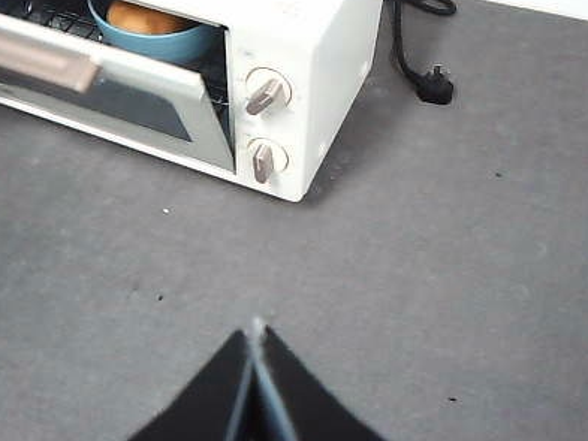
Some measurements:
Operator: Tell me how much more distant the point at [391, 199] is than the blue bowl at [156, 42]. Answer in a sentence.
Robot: The point at [391, 199] is 12.3cm farther back.
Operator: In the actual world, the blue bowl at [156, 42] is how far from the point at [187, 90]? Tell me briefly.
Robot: Looks like 5.5cm.
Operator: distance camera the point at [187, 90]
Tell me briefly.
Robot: Somewhere near 49.9cm.
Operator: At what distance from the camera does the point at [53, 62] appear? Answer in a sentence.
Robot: It's about 50.4cm away.
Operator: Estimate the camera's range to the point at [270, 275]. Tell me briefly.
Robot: About 58.4cm from the camera.
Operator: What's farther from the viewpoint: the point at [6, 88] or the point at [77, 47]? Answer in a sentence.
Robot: The point at [6, 88] lies farther out.
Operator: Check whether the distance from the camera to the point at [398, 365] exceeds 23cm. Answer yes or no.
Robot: Yes
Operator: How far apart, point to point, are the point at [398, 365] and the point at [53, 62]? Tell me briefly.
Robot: approx 35.7cm
